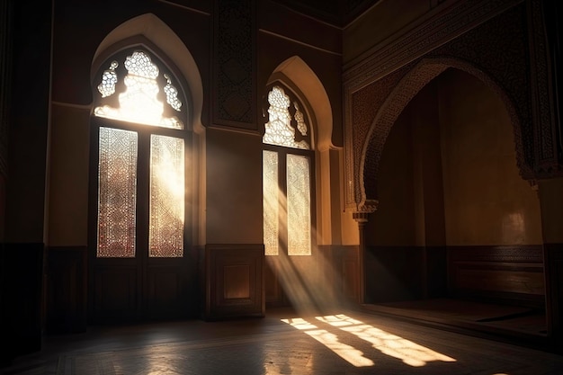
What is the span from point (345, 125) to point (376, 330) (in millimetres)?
3114

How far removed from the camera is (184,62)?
585cm

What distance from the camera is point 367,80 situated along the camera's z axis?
251 inches

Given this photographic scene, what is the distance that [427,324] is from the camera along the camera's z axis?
4.98m

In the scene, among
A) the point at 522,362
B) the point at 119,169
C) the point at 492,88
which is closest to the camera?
the point at 522,362

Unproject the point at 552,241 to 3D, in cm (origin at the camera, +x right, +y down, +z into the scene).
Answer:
(225, 45, 390)

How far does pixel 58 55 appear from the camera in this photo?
4.89 metres

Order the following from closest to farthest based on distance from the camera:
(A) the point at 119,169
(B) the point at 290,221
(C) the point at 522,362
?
(C) the point at 522,362
(A) the point at 119,169
(B) the point at 290,221

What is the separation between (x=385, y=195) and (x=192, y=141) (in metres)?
2.98

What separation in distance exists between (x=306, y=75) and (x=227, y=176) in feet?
6.71

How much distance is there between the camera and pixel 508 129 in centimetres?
642

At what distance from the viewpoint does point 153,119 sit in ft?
19.0

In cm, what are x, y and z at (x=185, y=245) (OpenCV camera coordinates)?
(-117, 71, 577)

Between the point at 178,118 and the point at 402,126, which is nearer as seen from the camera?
the point at 178,118

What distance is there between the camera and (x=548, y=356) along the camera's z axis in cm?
366

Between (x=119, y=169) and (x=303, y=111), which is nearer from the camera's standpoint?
(x=119, y=169)

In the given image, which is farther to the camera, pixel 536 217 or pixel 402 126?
pixel 402 126

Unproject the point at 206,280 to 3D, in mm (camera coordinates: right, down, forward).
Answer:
(-875, 1079, 5480)

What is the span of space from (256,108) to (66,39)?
7.44 ft

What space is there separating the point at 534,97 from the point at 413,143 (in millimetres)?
3301

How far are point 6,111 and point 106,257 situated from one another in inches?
82.3

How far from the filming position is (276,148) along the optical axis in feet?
22.0

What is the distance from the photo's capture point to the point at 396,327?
193 inches
